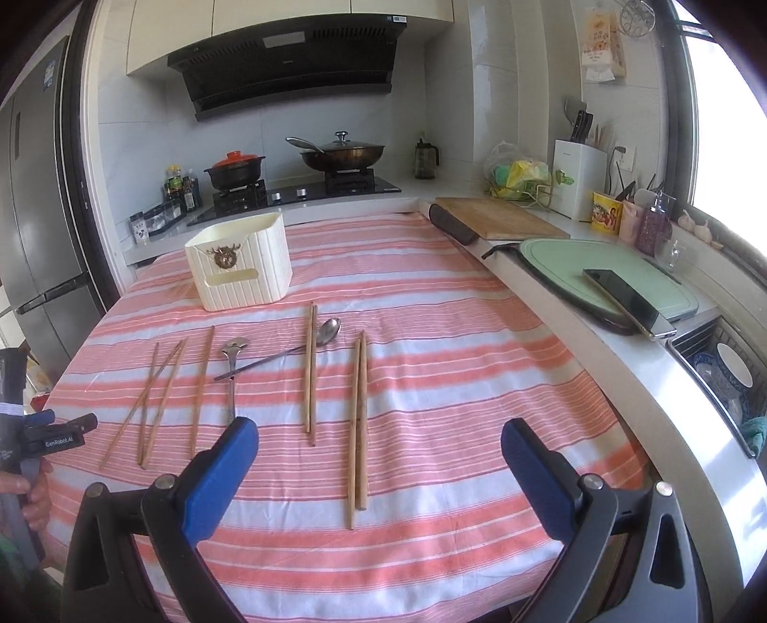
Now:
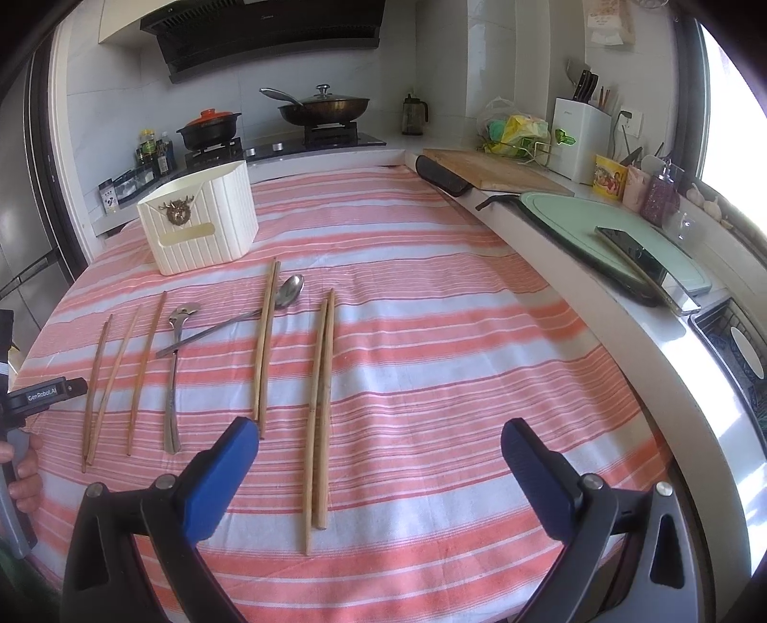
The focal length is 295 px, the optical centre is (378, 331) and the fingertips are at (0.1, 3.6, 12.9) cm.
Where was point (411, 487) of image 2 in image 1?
[429, 478]
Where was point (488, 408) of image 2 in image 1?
[488, 421]
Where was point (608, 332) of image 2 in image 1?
[590, 360]
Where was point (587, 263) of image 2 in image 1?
[572, 303]
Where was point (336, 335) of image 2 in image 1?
[369, 367]
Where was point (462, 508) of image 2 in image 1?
[468, 493]
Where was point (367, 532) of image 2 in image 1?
[397, 510]
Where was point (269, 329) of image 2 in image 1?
[313, 362]
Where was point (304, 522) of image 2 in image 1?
[349, 505]
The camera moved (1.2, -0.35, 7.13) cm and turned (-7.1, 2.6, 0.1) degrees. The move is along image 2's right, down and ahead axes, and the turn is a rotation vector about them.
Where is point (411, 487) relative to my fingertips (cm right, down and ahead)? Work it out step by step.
Match in image 1: (429, 478)
Lens distortion: large, but it mostly cancels out here
With the camera's turn undone = (429, 478) rotated by (7.1, -2.6, -0.1) degrees = (413, 434)
Disparity in y = 434 - 487 = -53 px
Pixels from centre = 434 - 331 = 103 px
Depth = (focal length · move down - pixels from centre · move ahead) / disparity = (295 · (-0.35) - 103 · 7.13) / (-53) = (-103.25 - 734.39) / (-53) = -837.64 / (-53) = 15.8 cm
Right of the camera ≈ 2.0 cm
Down from the camera ≈ 9.3 cm
From the fingertips = (right, down, depth) - fingertips = (2.0, 9.3, 15.8) - (0.1, 3.6, 12.9) = (1.9, 5.7, 2.9) cm
Between the fingers? no
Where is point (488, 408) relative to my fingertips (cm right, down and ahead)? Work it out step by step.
Match in image 1: (488, 421)
Lens distortion: too large to triangulate
Estimated depth ≈ 20.6 cm
Right of the camera ≈ 8.3 cm
Down from the camera ≈ 5.8 cm
From the fingertips = (right, down, depth) - fingertips = (8.3, 5.8, 20.6) - (0.1, 3.6, 12.9) = (8.2, 2.2, 7.7) cm
Between the fingers? no
